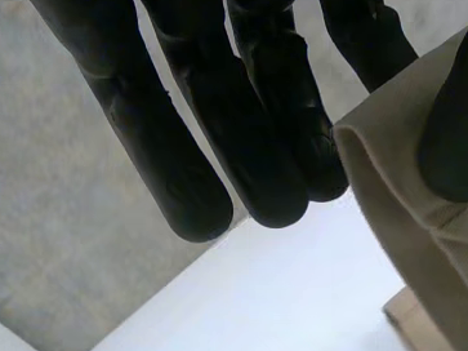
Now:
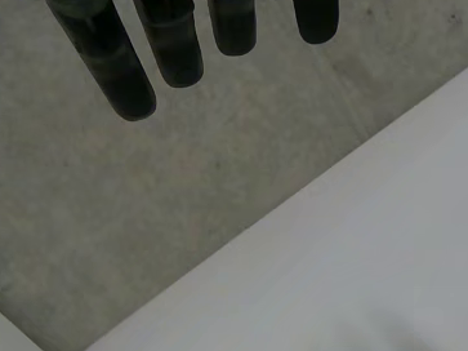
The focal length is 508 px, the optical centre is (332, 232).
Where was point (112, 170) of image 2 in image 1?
[102, 180]
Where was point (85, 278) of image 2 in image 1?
[82, 285]
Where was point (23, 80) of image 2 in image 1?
[8, 98]
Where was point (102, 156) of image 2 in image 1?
[91, 167]
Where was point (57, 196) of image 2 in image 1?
[49, 209]
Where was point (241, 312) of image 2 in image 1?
[241, 310]
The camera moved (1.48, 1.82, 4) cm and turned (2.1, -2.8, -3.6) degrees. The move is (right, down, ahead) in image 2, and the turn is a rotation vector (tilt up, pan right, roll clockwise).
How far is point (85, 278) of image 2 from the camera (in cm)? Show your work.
Match in image 1: (82, 285)
Lens distortion: small
Corrected for the turn = (82, 285) rotated by (-2.1, 2.8, 3.6) degrees = (108, 288)
Disparity in x = 108 - 85 = 23 px
Pixels from centre = 108 - 332 = -224 px
Depth = (focal length · move right - pixels from centre · move ahead) / disparity = (508 · 1.48 - (-224) · 4) / 23 = (751.84 - (-896)) / 23 = 1647.84 / 23 = 71.6 cm
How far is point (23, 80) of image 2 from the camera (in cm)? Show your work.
Match in image 1: (8, 98)
Lens distortion: small
Corrected for the turn = (8, 98) rotated by (-2.1, 2.8, 3.6) degrees = (53, 103)
Disparity in x = 53 - 23 = 30 px
Pixels from centre = 53 - 332 = -279 px
Depth = (focal length · move right - pixels from centre · move ahead) / disparity = (508 · 1.48 - (-279) · 4) / 30 = (751.84 - (-1116)) / 30 = 1867.84 / 30 = 62.3 cm
